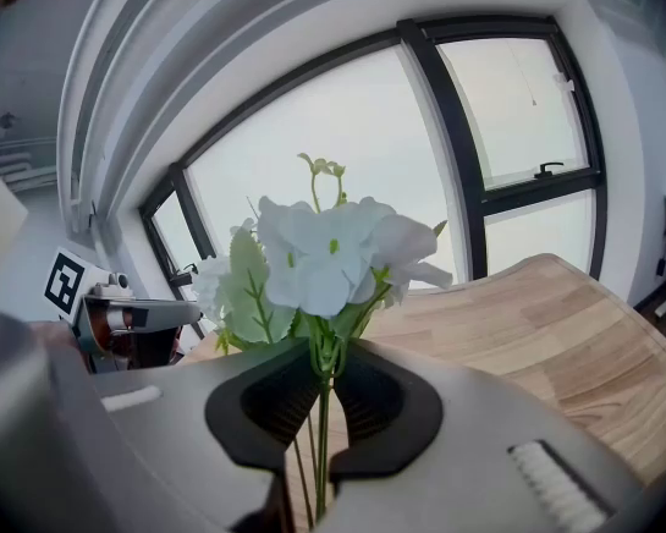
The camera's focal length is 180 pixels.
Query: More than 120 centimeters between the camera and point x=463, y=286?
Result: No.
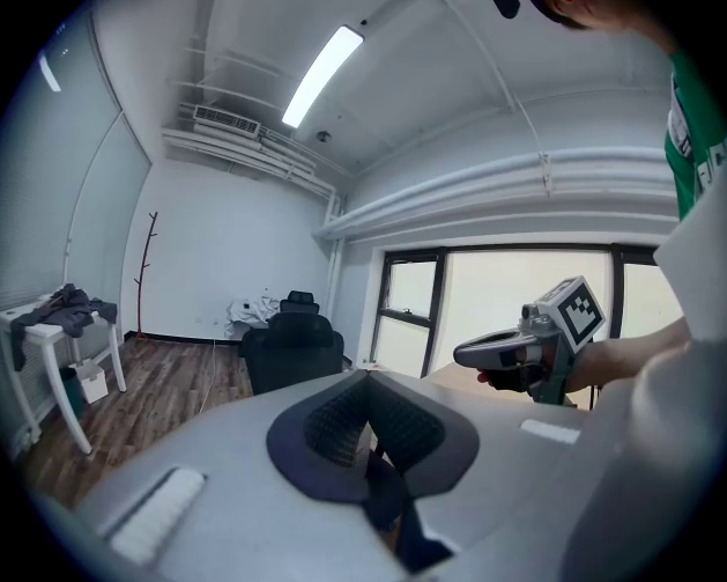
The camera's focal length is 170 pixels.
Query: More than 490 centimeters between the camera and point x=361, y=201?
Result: No.
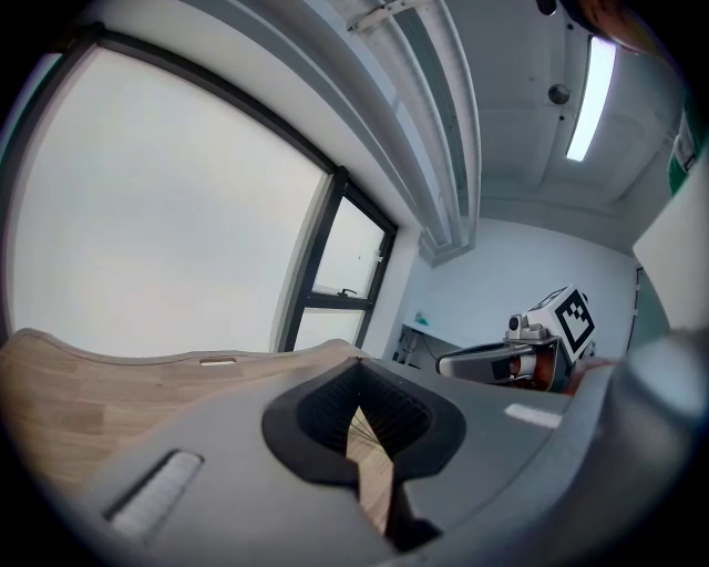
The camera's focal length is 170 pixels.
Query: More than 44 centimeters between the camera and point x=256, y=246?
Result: Yes.
